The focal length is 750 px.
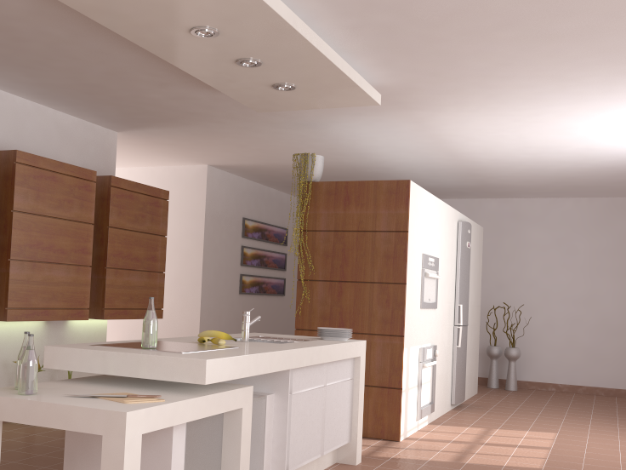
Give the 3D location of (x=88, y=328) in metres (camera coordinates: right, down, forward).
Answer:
(-1.97, 0.82, 6.52)

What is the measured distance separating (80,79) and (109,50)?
0.76m

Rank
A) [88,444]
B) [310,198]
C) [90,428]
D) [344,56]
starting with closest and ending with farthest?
[90,428] → [88,444] → [344,56] → [310,198]

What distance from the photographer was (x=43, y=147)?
5990 mm

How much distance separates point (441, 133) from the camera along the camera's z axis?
648cm

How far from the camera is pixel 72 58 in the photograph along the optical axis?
4735mm

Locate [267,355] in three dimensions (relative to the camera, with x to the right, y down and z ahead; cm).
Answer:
(-21, 56, 351)

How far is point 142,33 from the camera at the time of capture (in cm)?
383

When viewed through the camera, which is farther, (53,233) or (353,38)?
(53,233)

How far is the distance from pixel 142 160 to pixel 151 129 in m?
1.68

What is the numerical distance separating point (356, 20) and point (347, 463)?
8.93 ft

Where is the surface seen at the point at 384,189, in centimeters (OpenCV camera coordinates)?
(55, -35, 593)

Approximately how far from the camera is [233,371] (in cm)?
319

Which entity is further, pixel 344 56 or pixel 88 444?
pixel 344 56

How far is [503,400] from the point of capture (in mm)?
8541

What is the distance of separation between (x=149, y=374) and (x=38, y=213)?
280 centimetres

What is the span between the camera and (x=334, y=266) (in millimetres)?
6015

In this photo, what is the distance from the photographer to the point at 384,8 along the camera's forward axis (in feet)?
12.4

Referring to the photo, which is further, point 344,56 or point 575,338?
point 575,338

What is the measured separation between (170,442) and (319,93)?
2604 mm

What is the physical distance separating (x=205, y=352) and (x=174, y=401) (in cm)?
53

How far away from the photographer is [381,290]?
19.2ft

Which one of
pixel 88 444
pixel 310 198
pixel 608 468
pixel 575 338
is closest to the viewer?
pixel 88 444
